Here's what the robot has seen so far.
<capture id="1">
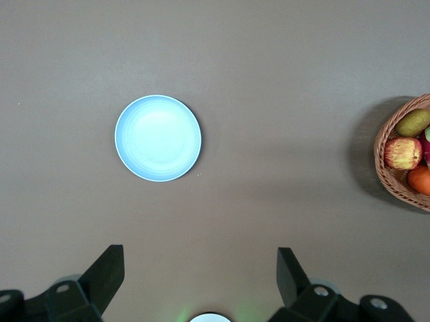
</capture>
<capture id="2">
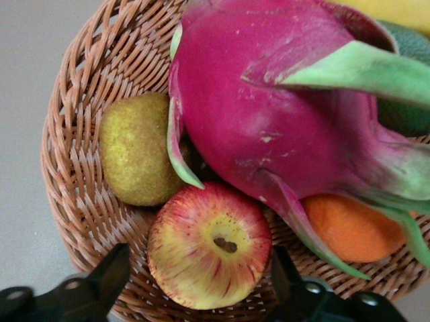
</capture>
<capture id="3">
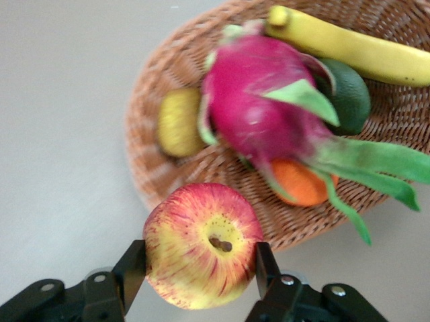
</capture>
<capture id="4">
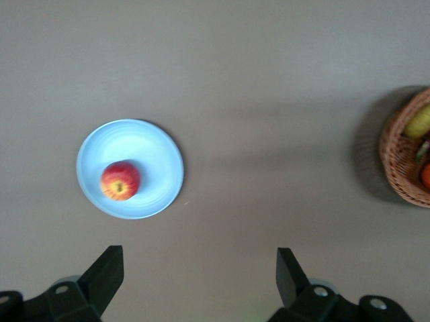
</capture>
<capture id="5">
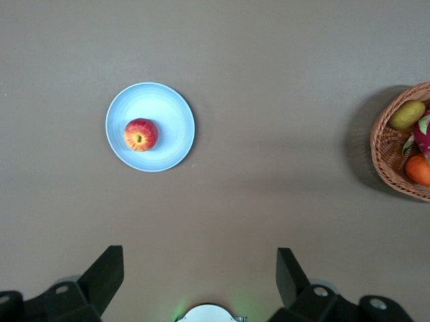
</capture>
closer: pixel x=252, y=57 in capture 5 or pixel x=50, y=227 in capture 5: Pixel x=252, y=57 in capture 5
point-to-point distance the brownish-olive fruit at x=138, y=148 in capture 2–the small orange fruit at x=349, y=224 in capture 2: 12.2 cm
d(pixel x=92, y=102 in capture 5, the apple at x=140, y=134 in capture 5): 15.5 cm
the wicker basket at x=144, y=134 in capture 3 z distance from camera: 25.2 cm
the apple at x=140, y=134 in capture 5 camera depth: 53.8 cm
